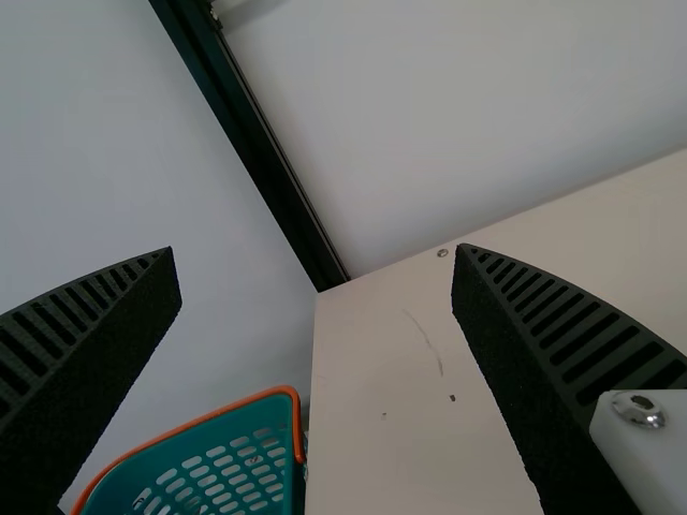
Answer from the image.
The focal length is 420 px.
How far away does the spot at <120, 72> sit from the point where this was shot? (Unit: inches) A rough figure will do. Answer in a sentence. The depth of the spot at <120, 72> is 18 in.
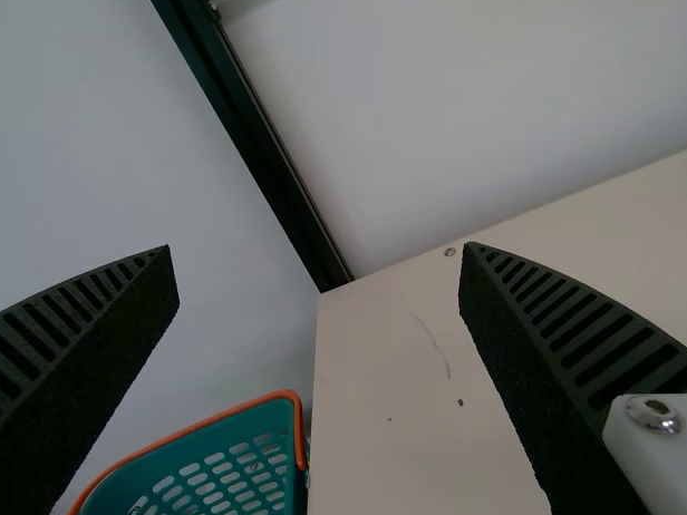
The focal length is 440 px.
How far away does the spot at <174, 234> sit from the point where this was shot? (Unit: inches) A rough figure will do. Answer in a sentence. The depth of the spot at <174, 234> is 22 in.
